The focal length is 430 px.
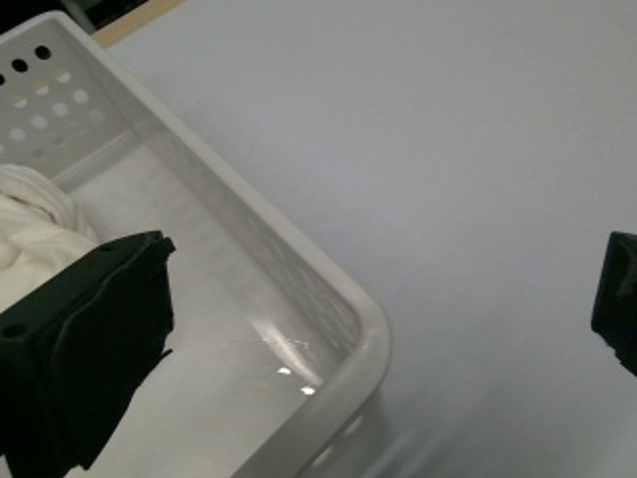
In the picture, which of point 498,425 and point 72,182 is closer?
point 498,425

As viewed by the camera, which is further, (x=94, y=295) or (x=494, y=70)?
(x=494, y=70)

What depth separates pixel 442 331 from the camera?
182 mm

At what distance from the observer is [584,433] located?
147 millimetres

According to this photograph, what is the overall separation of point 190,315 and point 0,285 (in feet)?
0.262

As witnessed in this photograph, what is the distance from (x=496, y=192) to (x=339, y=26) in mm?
195

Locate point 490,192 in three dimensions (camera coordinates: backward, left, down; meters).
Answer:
(-0.213, -0.087, -0.024)

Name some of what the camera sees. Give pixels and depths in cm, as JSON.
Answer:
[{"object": "basket", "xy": [227, 188], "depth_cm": 15.0}]

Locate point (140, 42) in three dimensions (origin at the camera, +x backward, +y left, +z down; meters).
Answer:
(-0.394, 0.157, -0.174)

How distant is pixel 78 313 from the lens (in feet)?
0.217

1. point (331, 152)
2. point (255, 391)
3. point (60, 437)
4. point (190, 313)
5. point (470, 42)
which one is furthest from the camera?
point (470, 42)

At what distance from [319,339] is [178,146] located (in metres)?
0.103

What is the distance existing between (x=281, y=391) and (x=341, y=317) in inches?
2.95

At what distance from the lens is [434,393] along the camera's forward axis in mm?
169

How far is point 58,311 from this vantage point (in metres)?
0.064

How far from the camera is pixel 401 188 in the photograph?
0.753 ft

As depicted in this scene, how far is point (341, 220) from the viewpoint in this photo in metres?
0.229

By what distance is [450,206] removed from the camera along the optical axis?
21.4cm
